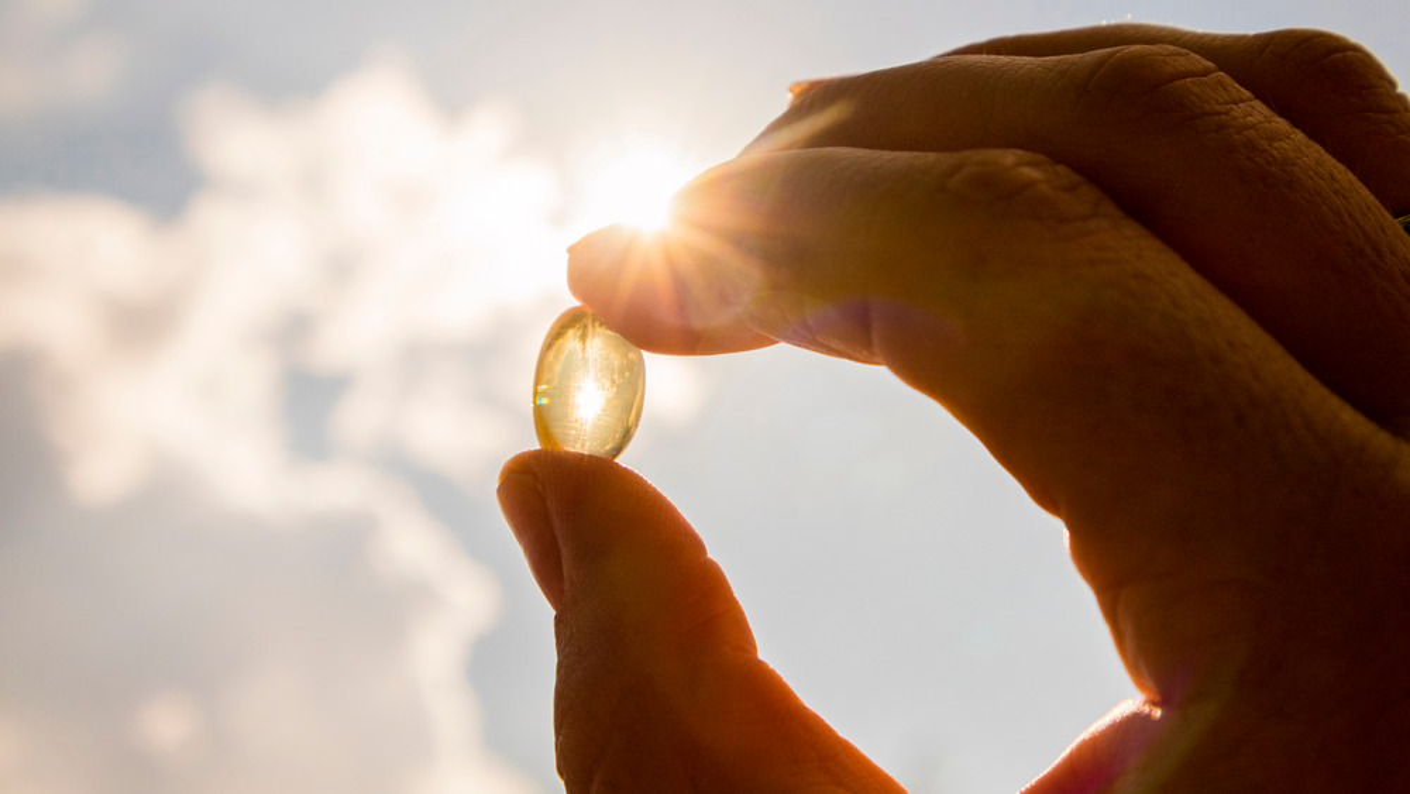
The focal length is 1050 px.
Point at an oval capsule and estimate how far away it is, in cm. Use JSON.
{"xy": [587, 387], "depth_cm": 9.8}
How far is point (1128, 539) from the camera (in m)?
0.055
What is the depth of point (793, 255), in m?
0.070
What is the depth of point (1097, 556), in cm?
5.7
